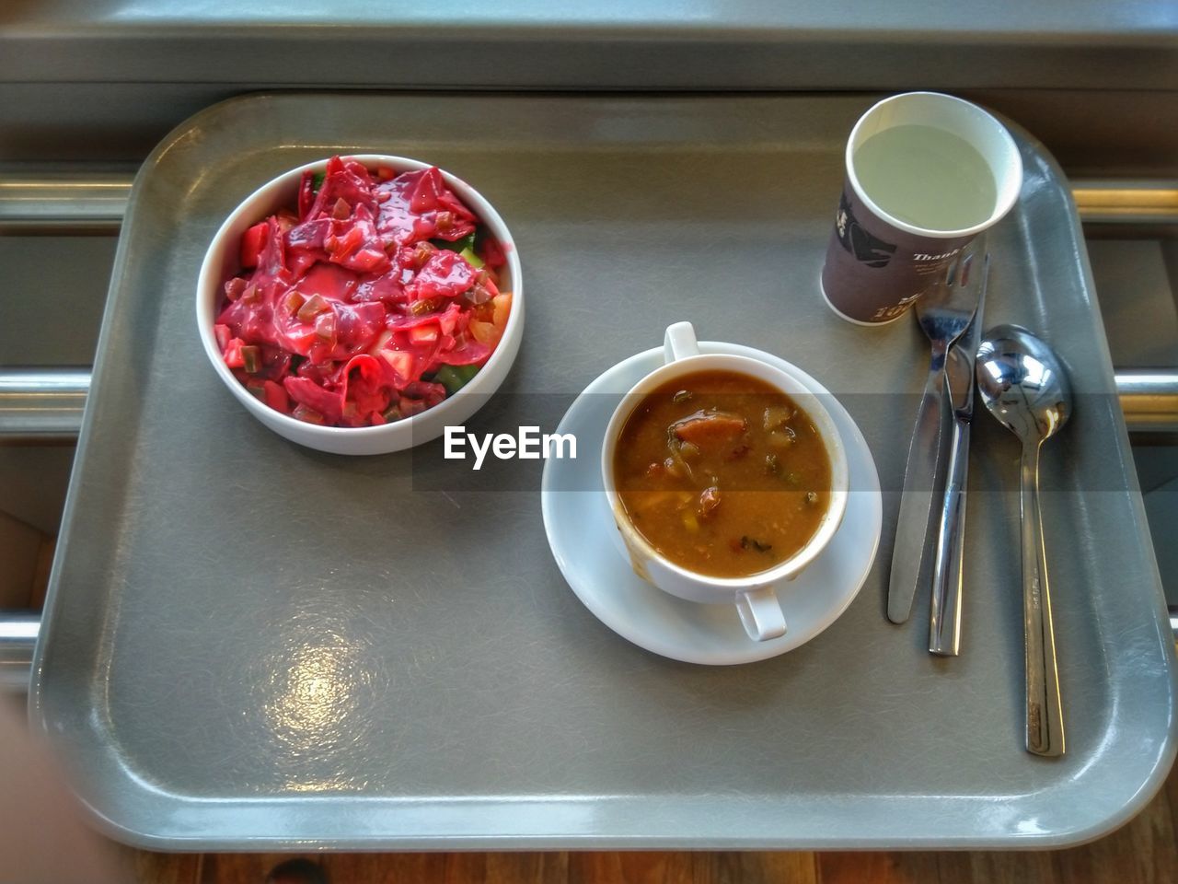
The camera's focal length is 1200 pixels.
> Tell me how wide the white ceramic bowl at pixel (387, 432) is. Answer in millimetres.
Approximately 151 millimetres.
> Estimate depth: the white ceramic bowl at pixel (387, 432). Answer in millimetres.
Approximately 547 millimetres.
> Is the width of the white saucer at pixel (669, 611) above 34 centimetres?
No.
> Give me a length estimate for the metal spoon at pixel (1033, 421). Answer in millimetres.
Approximately 208 millimetres.
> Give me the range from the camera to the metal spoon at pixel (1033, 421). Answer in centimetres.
Approximately 58.4 centimetres.
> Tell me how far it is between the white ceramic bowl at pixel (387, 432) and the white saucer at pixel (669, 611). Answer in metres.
Approximately 0.151 metres.
